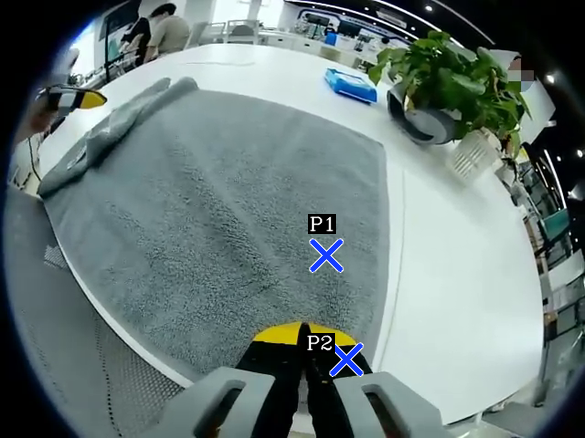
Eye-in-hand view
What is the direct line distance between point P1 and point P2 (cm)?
8.6
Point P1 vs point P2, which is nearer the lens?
point P2
